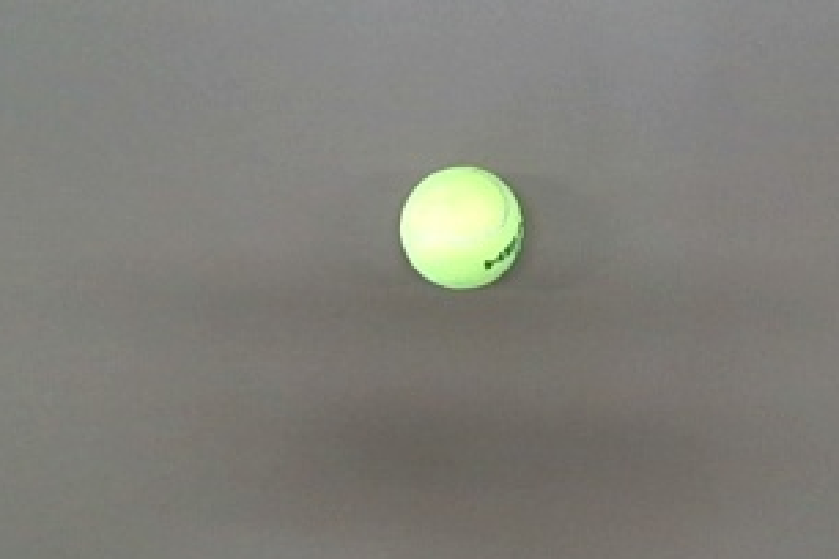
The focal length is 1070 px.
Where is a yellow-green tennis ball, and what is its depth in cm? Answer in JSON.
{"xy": [459, 215], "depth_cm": 55.0}
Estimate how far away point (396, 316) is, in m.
0.621
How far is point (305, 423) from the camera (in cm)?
63.7
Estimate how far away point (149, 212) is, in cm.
61.2
